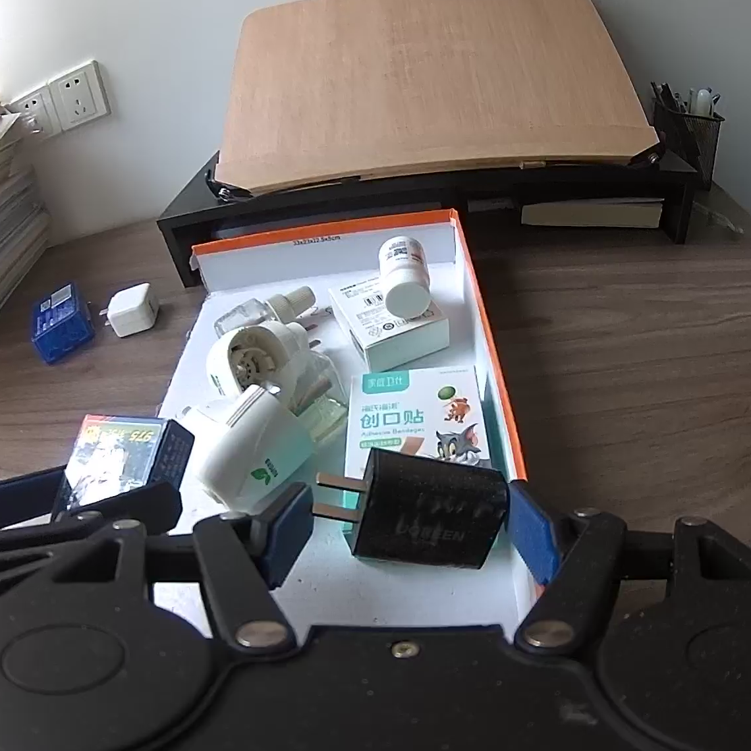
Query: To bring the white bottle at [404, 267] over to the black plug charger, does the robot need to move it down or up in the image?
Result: Down.
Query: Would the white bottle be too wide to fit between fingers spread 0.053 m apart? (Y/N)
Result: N.
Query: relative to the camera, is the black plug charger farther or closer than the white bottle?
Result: Closer.
